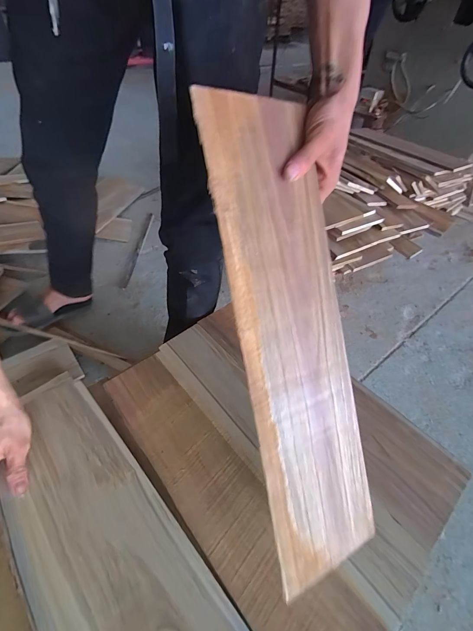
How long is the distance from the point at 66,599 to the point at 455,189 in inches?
73.79

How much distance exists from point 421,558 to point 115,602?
37.2 centimetres

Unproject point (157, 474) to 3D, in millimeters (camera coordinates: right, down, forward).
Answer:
(-114, 231, 430)

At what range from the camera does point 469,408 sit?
0.867m

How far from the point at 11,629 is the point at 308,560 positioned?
1.126ft

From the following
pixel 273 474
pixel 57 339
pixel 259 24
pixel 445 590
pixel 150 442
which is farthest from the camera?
pixel 57 339

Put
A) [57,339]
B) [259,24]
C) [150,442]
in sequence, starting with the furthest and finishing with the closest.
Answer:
[57,339] > [150,442] > [259,24]

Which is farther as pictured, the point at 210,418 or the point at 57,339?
the point at 57,339

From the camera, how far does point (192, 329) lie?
2.001ft

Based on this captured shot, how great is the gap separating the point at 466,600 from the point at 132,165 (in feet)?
7.456

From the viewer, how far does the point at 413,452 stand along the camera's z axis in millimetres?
468

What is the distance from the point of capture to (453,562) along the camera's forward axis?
0.619m

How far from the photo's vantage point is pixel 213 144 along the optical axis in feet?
0.874

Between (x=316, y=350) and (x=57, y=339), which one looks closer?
(x=316, y=350)

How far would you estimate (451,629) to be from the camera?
0.545 metres

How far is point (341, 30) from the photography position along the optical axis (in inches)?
11.69

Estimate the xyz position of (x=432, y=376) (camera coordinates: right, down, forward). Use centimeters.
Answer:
(60.6, 19.0, 91.8)

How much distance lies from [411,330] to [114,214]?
135.9 centimetres

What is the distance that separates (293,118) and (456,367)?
3.166ft

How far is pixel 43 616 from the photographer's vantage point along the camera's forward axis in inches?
11.95

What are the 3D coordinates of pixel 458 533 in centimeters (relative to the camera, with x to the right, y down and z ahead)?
(48.9, 48.0, 65.2)

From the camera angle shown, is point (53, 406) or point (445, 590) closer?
point (53, 406)

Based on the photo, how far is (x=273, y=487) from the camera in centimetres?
29.5
